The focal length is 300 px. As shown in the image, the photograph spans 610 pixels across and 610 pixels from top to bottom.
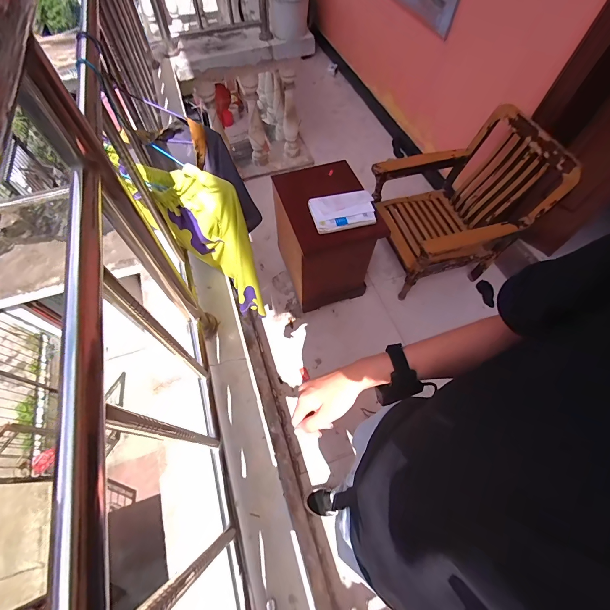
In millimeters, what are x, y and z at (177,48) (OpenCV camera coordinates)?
(-708, -1427, 1662)

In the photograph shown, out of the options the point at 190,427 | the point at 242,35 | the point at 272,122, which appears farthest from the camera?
the point at 272,122

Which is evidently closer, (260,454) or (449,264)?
(260,454)

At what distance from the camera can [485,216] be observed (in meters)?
1.561

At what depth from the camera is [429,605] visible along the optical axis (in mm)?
327

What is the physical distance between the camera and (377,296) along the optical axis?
176.1 cm

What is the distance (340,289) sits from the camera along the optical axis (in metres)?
1.610

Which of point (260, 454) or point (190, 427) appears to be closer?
point (260, 454)

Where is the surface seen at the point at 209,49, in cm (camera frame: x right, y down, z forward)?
(-55.2, -148.4, 173.1)

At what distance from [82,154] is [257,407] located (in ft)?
1.947

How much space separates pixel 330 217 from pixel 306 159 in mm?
1320

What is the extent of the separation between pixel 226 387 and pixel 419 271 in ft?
3.694

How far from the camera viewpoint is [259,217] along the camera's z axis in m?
0.841

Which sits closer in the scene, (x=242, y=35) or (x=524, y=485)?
(x=524, y=485)

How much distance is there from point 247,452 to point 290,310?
1082 millimetres

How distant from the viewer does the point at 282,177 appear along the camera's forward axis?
1380mm

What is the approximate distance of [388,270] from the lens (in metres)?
1.932

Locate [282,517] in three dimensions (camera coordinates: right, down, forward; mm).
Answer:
(-47, 453, 637)

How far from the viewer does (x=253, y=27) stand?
1.731 meters

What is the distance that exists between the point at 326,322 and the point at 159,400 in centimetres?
106.7

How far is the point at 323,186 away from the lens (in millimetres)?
1401

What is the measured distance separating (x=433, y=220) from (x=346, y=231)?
0.756m

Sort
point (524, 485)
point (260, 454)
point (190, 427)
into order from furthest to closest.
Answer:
point (190, 427) > point (260, 454) > point (524, 485)
